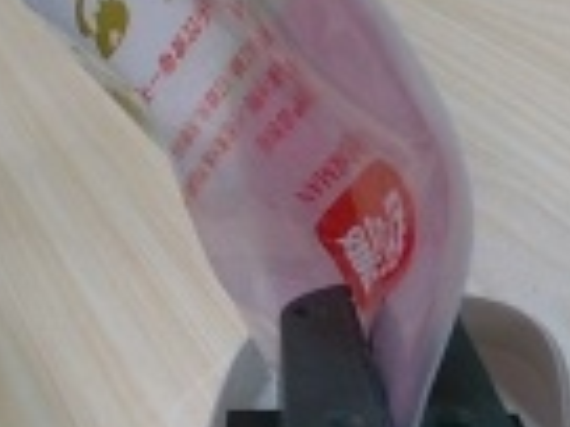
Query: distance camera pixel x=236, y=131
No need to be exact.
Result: Roughly 13 centimeters.
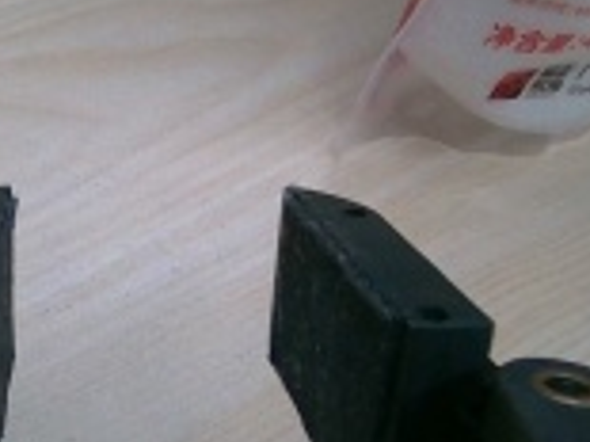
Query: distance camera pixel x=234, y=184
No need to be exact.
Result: Roughly 18 centimeters.
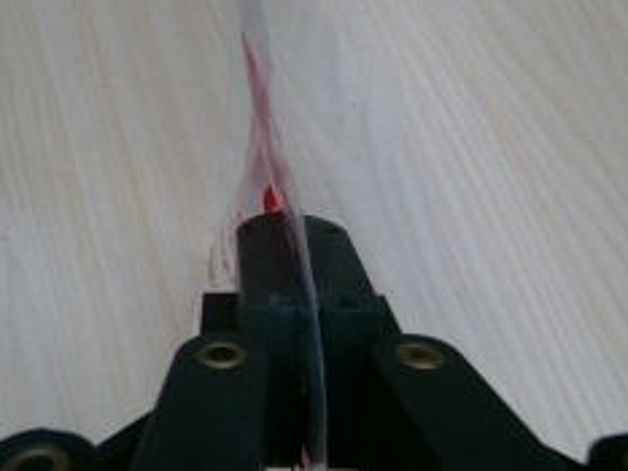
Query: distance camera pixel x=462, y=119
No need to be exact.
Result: Roughly 32 centimeters.
